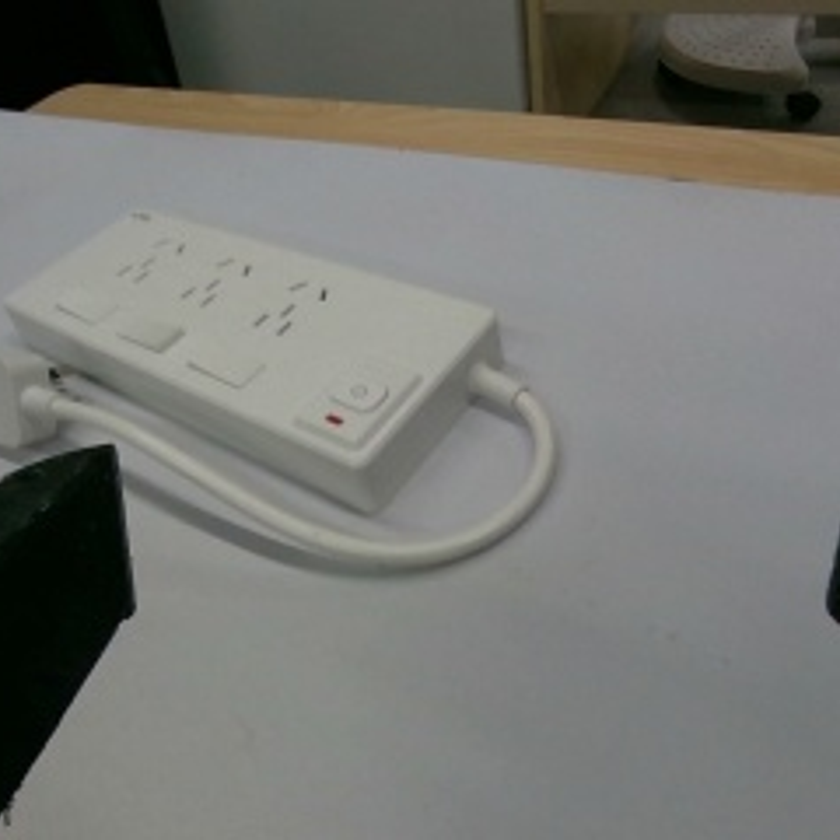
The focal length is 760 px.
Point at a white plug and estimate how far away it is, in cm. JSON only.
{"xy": [5, 372], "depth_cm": 28.4}
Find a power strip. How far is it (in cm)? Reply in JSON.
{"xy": [271, 344], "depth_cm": 28.6}
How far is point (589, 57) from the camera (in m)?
1.619
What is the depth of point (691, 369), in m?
0.278
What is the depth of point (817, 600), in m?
0.209
